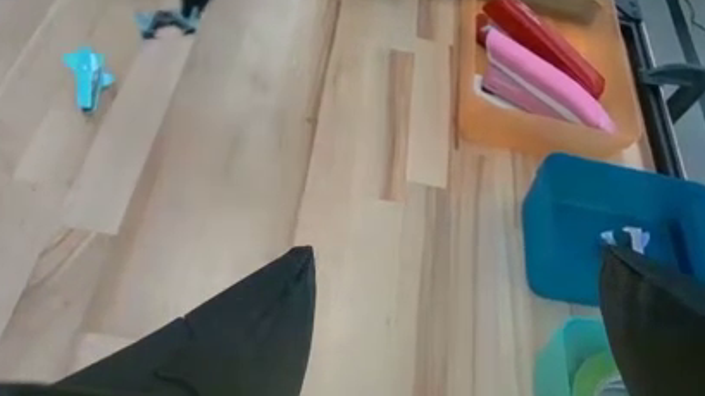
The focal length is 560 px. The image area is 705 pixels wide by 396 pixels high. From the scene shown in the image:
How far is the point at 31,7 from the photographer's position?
572 mm

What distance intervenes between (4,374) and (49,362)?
0.086 ft

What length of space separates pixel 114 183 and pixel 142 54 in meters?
0.150

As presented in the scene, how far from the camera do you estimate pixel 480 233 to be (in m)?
0.527

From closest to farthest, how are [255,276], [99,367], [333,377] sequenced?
[99,367], [255,276], [333,377]

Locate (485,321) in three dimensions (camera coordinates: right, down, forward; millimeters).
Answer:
(116, 107, 482)

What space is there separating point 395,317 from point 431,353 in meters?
0.042

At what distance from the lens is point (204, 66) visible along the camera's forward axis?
57.2 centimetres

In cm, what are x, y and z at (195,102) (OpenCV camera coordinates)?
(-14.8, -9.2, 54.8)

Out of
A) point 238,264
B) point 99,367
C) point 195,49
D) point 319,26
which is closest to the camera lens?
point 99,367

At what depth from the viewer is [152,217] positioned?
48.0 centimetres

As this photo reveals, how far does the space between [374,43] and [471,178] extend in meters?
0.197

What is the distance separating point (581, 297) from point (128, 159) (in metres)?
0.419

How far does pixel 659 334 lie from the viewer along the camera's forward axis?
0.081 meters

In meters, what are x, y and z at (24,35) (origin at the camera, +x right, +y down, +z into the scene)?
(-0.308, -0.155, 0.554)

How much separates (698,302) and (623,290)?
1.7 centimetres

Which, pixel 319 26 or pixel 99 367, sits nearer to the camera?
pixel 99 367

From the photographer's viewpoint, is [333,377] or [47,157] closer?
[333,377]

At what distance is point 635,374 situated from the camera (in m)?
0.089

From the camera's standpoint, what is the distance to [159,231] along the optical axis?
0.475 metres

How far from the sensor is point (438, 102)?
0.605 metres

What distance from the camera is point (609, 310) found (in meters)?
0.097

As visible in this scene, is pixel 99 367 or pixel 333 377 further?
pixel 333 377
